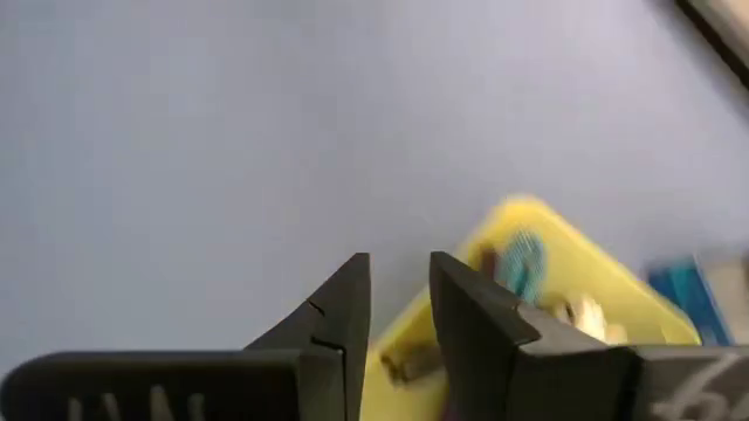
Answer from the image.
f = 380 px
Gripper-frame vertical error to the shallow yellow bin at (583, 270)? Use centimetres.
4.8 down

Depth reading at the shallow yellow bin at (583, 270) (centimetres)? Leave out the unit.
20.5

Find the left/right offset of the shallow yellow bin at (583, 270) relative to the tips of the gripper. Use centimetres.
10.4 to the right

